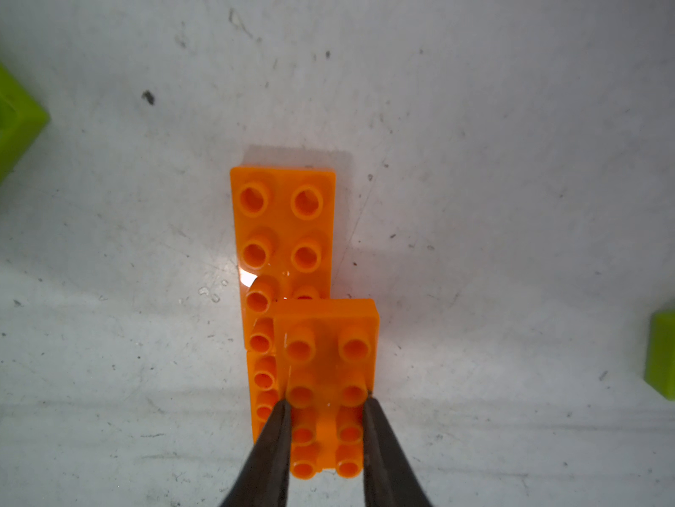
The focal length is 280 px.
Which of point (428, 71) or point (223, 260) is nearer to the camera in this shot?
point (428, 71)

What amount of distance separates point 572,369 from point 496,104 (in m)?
0.105

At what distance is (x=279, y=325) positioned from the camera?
0.086 metres

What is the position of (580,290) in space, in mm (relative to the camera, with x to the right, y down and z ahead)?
(90, 13, 107)

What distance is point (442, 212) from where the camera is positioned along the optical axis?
0.098 metres

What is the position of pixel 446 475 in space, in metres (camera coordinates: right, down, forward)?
(0.055, 0.104, 0.144)

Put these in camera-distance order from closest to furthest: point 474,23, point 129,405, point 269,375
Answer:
point 474,23, point 269,375, point 129,405

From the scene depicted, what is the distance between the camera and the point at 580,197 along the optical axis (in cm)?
9.5

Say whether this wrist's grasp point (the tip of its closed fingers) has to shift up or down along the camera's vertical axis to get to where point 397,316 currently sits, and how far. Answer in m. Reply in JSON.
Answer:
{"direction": "up", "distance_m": 0.028}

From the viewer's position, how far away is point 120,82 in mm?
85

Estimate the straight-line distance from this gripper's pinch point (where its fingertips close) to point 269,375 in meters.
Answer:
0.026

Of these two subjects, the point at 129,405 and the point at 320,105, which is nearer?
the point at 320,105

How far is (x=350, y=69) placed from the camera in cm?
8.3

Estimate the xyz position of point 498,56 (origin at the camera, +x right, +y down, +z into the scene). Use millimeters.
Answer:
(46, -52, 82)

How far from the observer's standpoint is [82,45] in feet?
0.268

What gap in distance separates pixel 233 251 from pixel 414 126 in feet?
0.242

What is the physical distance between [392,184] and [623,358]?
0.117 m

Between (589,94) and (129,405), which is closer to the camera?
(589,94)

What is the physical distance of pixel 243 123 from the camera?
0.089 m

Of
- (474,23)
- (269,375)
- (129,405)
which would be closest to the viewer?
(474,23)

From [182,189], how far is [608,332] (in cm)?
16.7

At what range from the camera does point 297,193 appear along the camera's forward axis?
0.274 ft

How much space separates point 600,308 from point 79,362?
216 millimetres

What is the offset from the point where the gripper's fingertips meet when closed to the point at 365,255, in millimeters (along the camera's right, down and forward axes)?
(12, -50, 9)

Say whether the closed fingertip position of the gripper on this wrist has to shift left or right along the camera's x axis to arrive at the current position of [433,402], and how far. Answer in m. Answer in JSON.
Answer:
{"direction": "right", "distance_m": 0.044}

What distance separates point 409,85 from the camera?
0.085 m

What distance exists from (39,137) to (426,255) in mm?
135
